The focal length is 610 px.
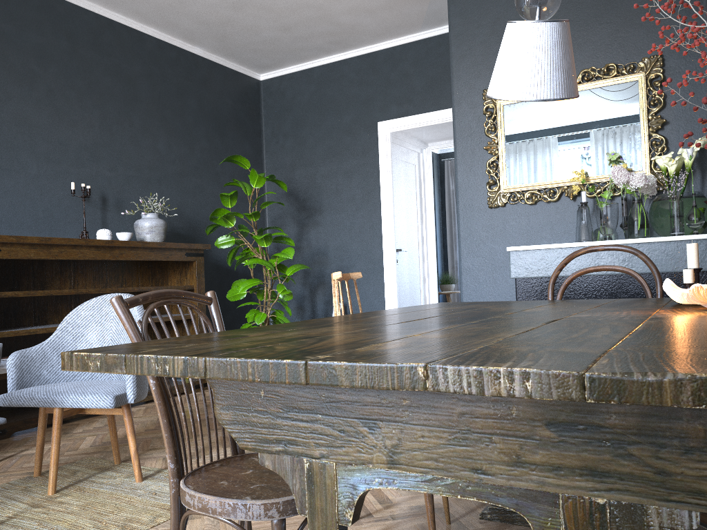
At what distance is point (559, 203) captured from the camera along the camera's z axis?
12.3 feet

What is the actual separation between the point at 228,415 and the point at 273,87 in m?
5.71

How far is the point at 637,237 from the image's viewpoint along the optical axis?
3239 millimetres

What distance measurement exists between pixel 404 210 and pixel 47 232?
10.4 ft

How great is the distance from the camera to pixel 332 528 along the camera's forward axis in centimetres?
94

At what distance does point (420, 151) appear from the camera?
6328 mm

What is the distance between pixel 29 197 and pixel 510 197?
320 centimetres

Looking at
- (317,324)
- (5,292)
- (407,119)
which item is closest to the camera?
(317,324)

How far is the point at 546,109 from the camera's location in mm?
3770

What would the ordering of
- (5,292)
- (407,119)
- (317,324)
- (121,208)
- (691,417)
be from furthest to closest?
(407,119)
(121,208)
(5,292)
(317,324)
(691,417)

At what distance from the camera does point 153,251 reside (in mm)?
4501

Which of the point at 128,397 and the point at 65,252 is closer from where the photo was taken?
the point at 128,397

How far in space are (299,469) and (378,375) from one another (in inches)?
14.1

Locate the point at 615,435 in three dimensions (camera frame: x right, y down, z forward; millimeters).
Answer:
(312, 191, 729)

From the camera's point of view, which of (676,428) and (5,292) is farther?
(5,292)

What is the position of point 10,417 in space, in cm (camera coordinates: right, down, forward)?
(-206, 86, 367)

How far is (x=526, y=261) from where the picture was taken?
3.26 metres

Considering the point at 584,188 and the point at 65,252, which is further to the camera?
the point at 65,252

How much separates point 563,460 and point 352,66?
551cm

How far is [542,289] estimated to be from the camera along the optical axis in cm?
324

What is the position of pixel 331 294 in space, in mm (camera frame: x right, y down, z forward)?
(-211, 190, 5946)

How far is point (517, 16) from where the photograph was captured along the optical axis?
3.87 metres

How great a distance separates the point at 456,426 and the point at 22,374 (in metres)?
2.49
